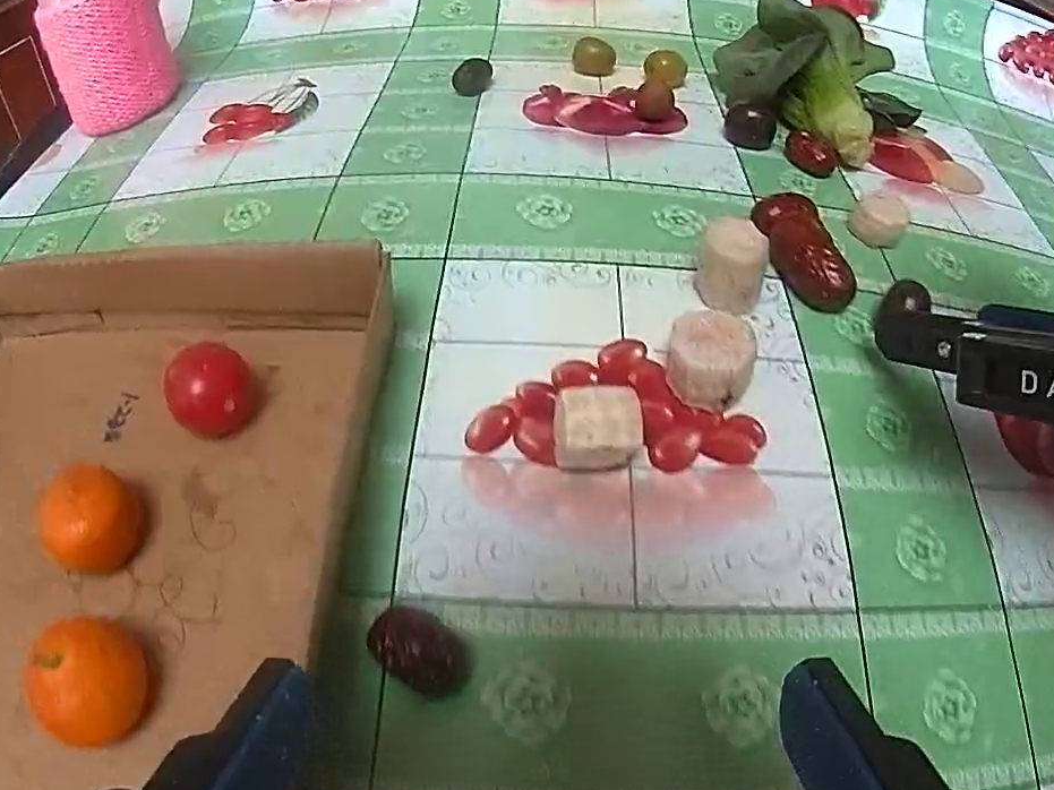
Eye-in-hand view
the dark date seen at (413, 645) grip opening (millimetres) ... 18
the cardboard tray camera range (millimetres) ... 231
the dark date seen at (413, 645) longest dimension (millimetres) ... 27
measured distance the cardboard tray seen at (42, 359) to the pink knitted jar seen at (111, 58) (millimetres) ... 213
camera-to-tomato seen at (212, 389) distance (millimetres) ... 193
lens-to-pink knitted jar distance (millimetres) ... 295
